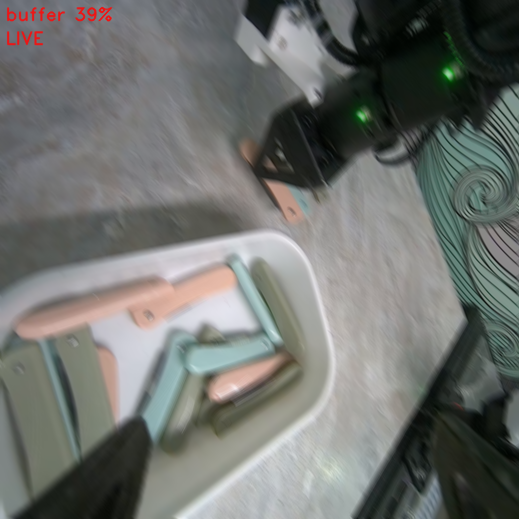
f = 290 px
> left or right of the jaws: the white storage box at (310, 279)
right
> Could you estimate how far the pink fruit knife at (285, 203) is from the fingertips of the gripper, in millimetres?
280 millimetres
